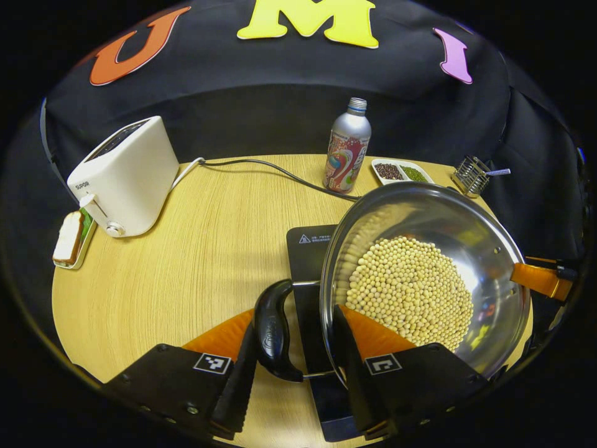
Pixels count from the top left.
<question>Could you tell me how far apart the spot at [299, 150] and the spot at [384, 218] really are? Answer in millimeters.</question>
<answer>412 mm</answer>
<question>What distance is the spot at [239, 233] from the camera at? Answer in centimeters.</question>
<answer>28.9 cm</answer>
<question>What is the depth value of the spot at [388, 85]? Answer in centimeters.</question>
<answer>38.8 cm</answer>
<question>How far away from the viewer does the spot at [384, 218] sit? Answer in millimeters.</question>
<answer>199 mm</answer>
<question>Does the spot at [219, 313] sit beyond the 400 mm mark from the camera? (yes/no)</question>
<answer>no</answer>
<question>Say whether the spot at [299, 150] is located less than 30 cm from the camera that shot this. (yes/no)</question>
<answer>no</answer>
